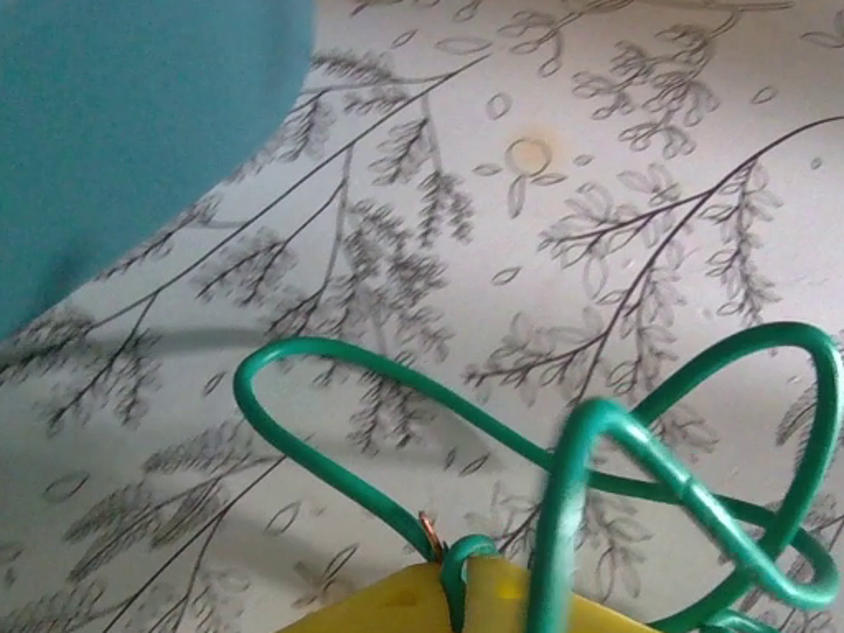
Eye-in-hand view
Operator: What's the left-right and up-down distance between where the gripper is pointing and the teal bin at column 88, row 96, in inches? Return JSON. Count right and down as positive.
Robot: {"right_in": -2, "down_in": -3}
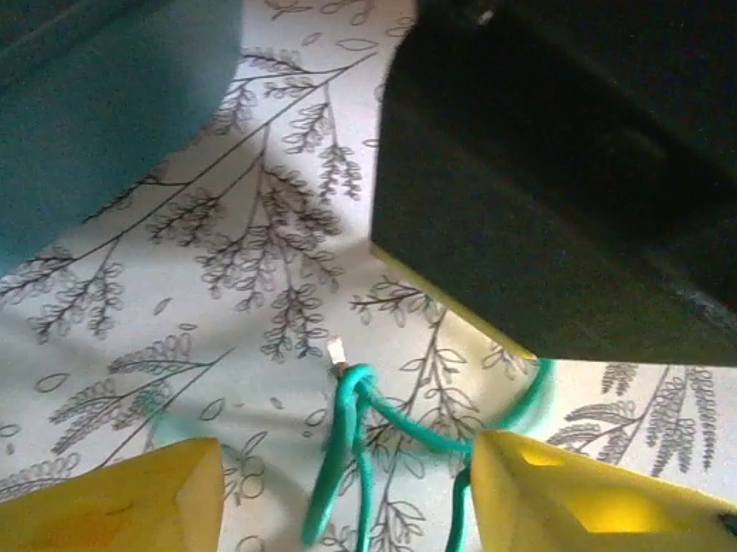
Operator: What's the left-right and up-down distance between where the gripper is pointing and the teal bin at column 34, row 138, in inches? Return JSON. Count right and down as positive.
Robot: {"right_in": -2, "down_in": -2}
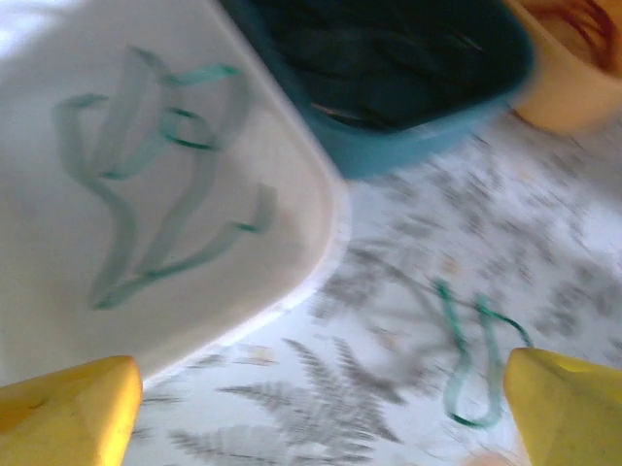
Operator: What's the left-right and up-down distance between where the gripper is pointing and the teal bin at column 392, row 80, in inches? Return JSON. Positive means right and down.
Robot: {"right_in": 2, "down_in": -2}
